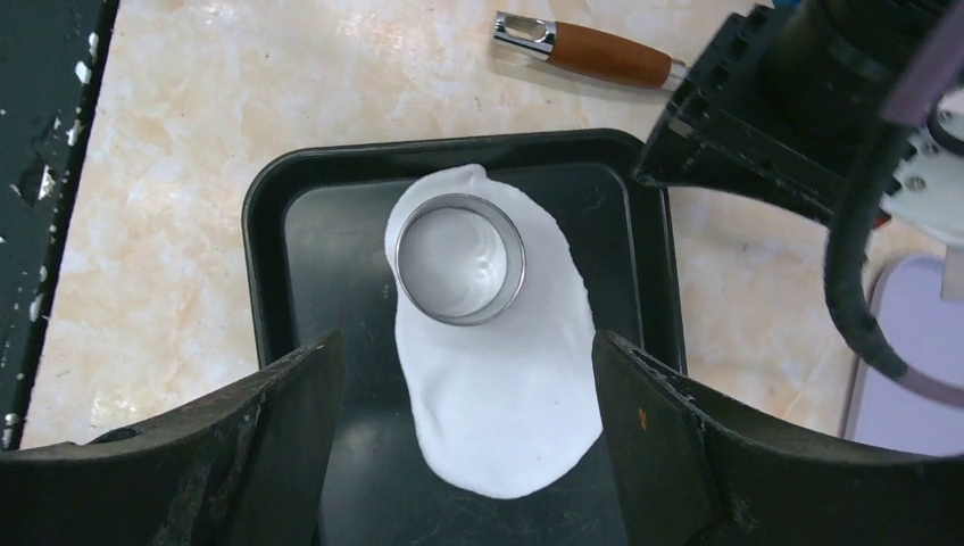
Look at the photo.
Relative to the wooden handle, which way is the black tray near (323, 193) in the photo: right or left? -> left
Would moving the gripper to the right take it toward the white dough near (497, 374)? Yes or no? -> yes
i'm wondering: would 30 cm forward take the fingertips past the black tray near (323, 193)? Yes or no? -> yes
